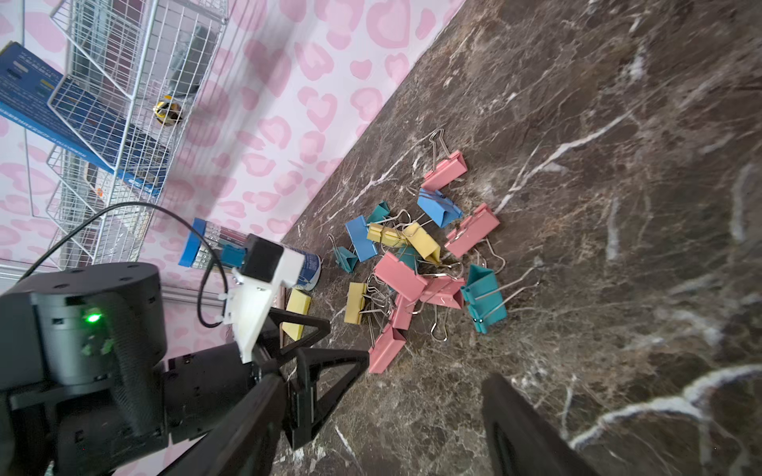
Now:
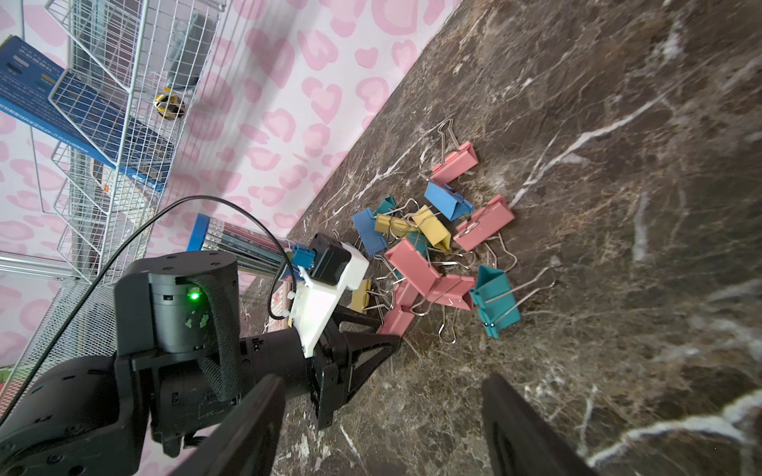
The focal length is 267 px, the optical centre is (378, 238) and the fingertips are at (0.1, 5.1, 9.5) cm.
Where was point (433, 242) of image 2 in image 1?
[423, 254]
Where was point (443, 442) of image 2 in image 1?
[436, 436]
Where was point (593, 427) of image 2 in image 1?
[573, 413]
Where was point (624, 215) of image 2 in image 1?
[598, 219]
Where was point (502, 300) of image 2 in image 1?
[491, 297]
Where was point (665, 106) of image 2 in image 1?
[632, 121]
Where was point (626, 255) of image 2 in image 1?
[601, 254]
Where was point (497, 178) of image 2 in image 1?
[484, 184]
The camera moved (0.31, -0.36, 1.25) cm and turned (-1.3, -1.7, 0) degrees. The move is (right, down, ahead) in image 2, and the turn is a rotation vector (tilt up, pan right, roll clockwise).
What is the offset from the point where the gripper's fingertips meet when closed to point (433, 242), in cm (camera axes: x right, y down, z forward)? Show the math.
Match in image 1: (423, 254)
Lens distortion: small
Corrected for the turn = (423, 254) rotated by (1.3, 1.7, 0) degrees = (431, 248)
Shift in y = 248 - 242 = 6 px, too small to triangulate
Depth by eye: about 26.5 cm
Right of the camera = (x - centre x) * depth / focal length = (433 - 378) * 26.5 / 267 = 5.5 cm
Down from the camera = (y - centre y) * depth / focal length = (242 - 238) * 26.5 / 267 = 0.4 cm
Offset = (right, down, depth) - fingertips = (5.5, 0.4, 26.5) - (0.1, 5.1, 9.5) = (5.4, -4.7, 17.0) cm
Between the fingers? no
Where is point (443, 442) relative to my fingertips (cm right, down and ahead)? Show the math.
Match in image 1: (436, 436)
Lens distortion: small
Corrected for the turn = (436, 436) rotated by (1.3, 1.7, 0) degrees = (443, 428)
Shift in y = 428 - 442 = -14 px
Pixels from centre = 428 - 238 = 190 px
Depth = (focal length * move down - pixels from centre * move ahead) / shift = (267 * (-0.36) - 190 * 1.25) / (-14) = (-96.12 - 237.5) / (-14) = -333.62 / (-14) = 23.8 cm
Right of the camera: about 5.9 cm
Down from the camera: about 17.0 cm
Offset = (right, down, depth) - fingertips = (5.9, 17.0, 23.8) - (0.1, 5.1, 9.5) = (5.8, 11.9, 14.3) cm
Between the fingers? no
